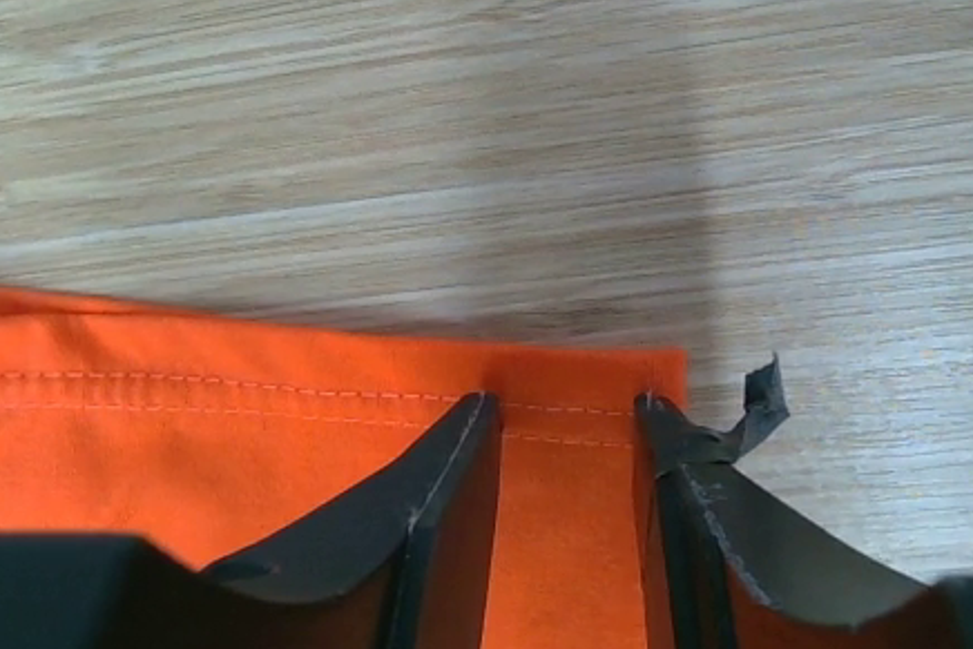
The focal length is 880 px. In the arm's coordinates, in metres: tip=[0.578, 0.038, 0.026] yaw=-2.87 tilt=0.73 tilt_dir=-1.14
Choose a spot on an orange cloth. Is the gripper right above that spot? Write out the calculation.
Orange cloth: pixel (18, 409)
Spot straight below the gripper: (565, 414)
Offset right in the picture ≈ -0.101 m
Offset up in the picture ≈ -0.003 m
Picture right, in the arm's axes = (cos(yaw), sin(yaw)) = (cos(-2.87), sin(-2.87)) = (-0.963, -0.268)
Picture up, in the arm's axes = (-sin(yaw), cos(yaw)) = (0.268, -0.963)
Move = offset right · picture right + offset up · picture up = -0.101 · (-0.963, -0.268) + (-0.003) · (0.268, -0.963) = (0.096, 0.030) m
Target = tip + move = (0.578, 0.038) + (0.096, 0.030) = (0.674, 0.068) m
Distance to move = √(0.096² + 0.030²) = 0.101 m
Lined up (within 0.02 m)? 0.101 ≥ 0.02, so no
